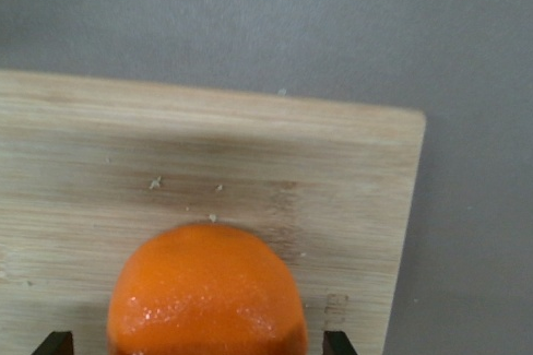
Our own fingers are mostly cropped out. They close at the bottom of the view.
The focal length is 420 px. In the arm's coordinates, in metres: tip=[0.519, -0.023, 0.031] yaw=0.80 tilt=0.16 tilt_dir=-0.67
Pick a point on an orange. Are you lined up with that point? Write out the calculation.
Orange: pixel (206, 333)
Where the gripper would land: (199, 340)
Gap right in the image ≈ 0.004 m
Gap up in the image ≈ 0.022 m
Image right, in the arm's axes = (cos(yaw), sin(yaw)) = (cos(0.80), sin(0.80)) = (0.697, 0.717)
Image up, in the arm's axes = (-sin(yaw), cos(yaw)) = (-0.717, 0.697)
Move = gap right · image right + gap up · image up = 0.004 · (0.697, 0.717) + 0.022 · (-0.717, 0.697) = (-0.013, 0.018) m
Target = tip + move = (0.519, -0.023) + (-0.013, 0.018) = (0.506, -0.005) m
Distance to move = √((-0.013)² + 0.018²) = 0.022 m
Lined up (within 0.02 m)? 0.022 ≥ 0.02, so no
